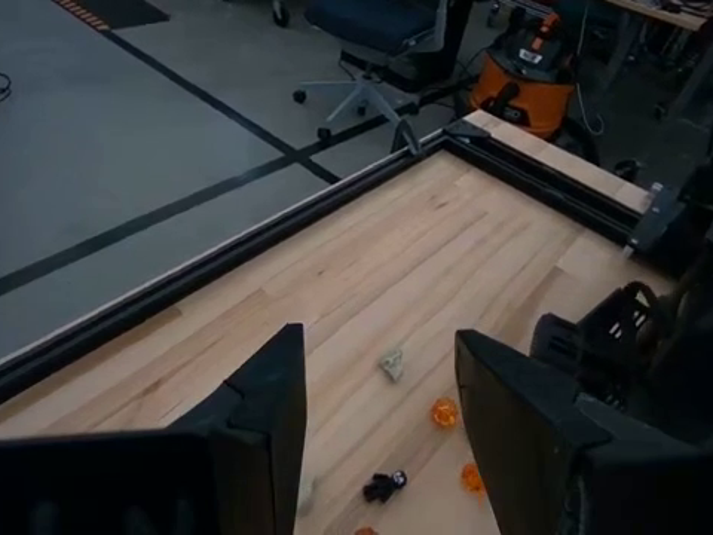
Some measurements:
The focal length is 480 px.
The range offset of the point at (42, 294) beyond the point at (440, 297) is 3.1 feet.
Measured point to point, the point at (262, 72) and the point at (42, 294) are 6.4 feet apart.
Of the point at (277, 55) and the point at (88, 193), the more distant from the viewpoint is the point at (277, 55).
